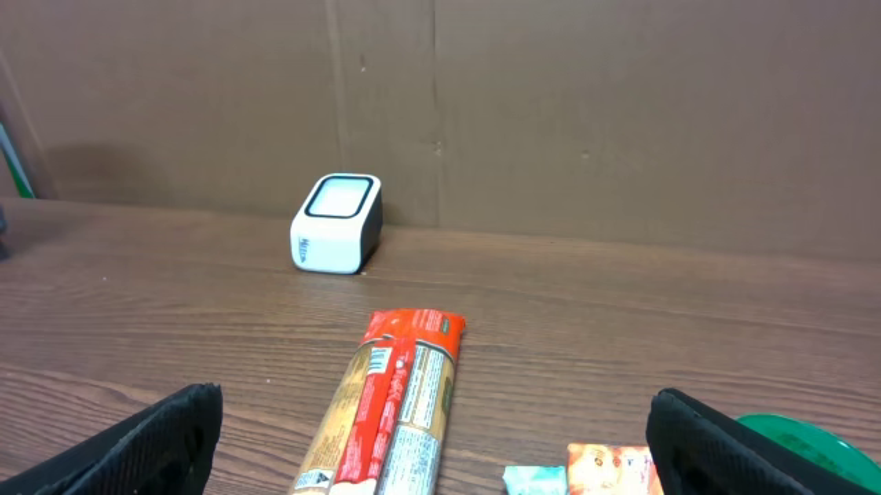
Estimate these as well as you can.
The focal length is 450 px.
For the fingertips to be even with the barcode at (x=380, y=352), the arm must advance 20.2 cm.
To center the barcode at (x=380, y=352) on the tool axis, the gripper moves 4.3 cm left and 14.2 cm down.
